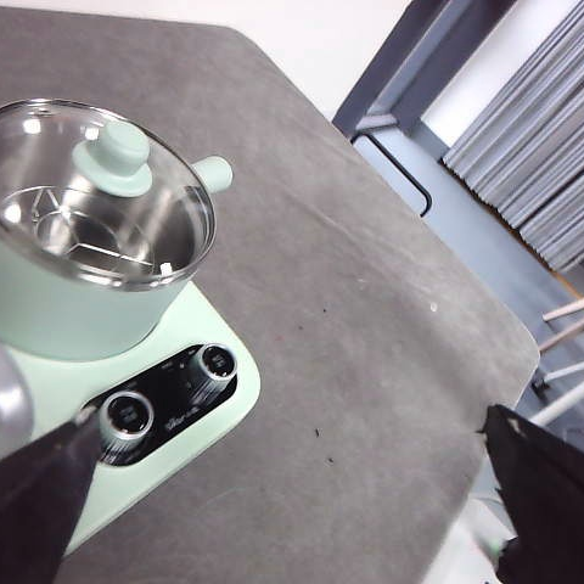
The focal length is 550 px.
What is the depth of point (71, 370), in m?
0.37
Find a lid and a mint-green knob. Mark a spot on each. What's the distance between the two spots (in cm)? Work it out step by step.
Lid: at (78, 185), depth ≈ 34.8 cm
Mint-green knob: at (112, 161), depth ≈ 33.0 cm
Gap across the image ≈ 2.9 cm
Depth gap = 34.8 - 33.0 = 1.8 cm
Distance = √(gap across the image² + depth gap²) = √(2.9² + 1.8²) = 3.4 cm
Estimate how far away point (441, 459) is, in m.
0.59
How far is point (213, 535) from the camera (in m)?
0.41
